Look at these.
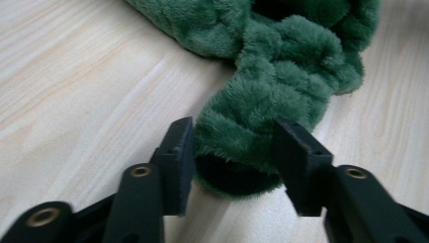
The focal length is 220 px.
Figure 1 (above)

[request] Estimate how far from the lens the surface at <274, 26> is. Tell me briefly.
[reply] 12 cm or so.
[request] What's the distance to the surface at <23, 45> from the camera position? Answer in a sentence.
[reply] I'd estimate 14 cm.
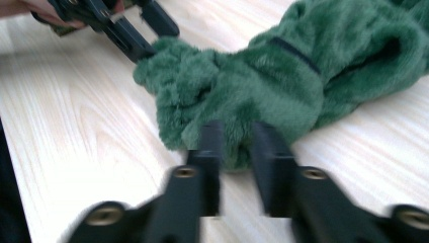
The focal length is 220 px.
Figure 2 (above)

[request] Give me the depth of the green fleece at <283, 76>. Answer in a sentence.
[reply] The depth is 15 cm.
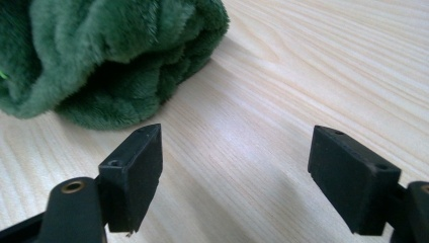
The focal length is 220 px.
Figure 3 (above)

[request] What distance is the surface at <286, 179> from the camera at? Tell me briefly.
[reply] 12 cm, roughly.
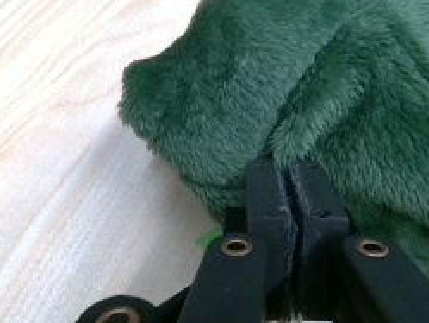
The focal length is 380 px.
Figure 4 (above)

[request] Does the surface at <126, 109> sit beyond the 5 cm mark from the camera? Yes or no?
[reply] yes
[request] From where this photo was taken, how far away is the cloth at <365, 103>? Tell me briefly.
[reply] 11 cm, roughly.
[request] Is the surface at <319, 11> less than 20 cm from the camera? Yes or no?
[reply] yes
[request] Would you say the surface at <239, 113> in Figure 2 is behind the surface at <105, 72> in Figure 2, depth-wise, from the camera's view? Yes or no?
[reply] no
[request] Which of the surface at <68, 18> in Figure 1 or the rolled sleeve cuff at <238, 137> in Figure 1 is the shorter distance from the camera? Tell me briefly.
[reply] Closer: the rolled sleeve cuff at <238, 137> in Figure 1
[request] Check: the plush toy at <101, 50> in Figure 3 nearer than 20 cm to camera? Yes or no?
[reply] yes
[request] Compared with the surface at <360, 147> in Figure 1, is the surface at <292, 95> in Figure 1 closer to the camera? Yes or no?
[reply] yes
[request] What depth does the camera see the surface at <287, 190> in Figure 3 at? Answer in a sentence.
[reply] The depth is 12 cm.
